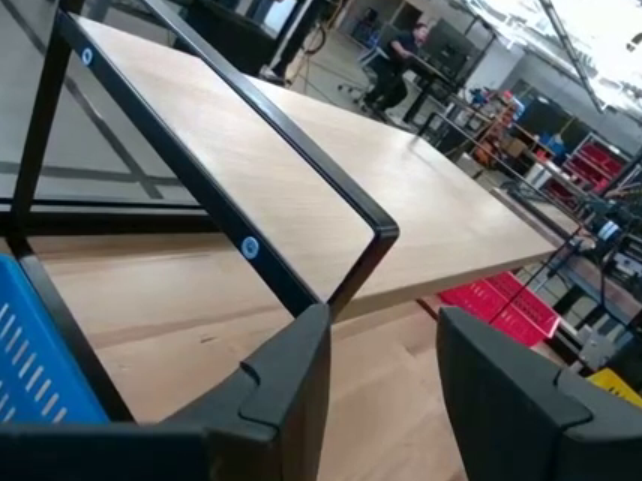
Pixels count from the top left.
the surface at x=102, y=173 behind the surface at x=426, y=180 (depth):
1.71 m
distance camera to the surface at x=60, y=143:
2.12 m
depth reading for the surface at x=210, y=165:
0.18 m
real distance the surface at x=210, y=165 to the surface at x=368, y=400:
0.25 m
